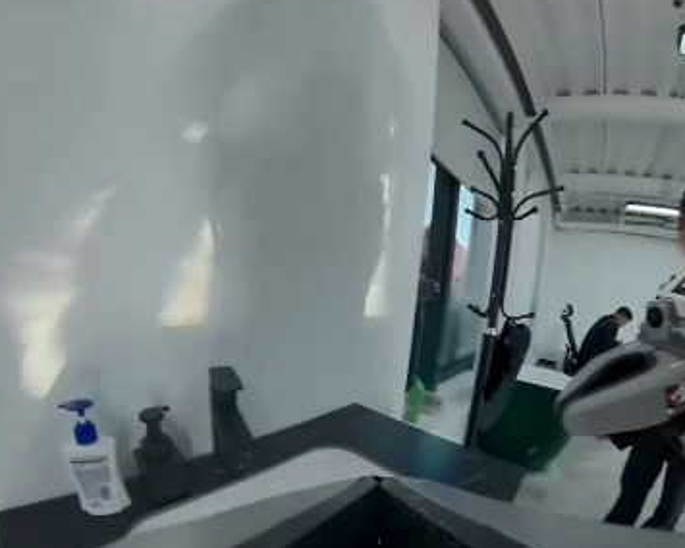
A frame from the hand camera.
Q1. Based on this photo, what's the distance between the surface at x=390, y=267 and the surface at x=330, y=311? [inches] Leave out the unit.
A1. 10.3

Q2. Find the coat stand and give the pixel.
A2. x=504, y=238

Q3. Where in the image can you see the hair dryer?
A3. Not in the image

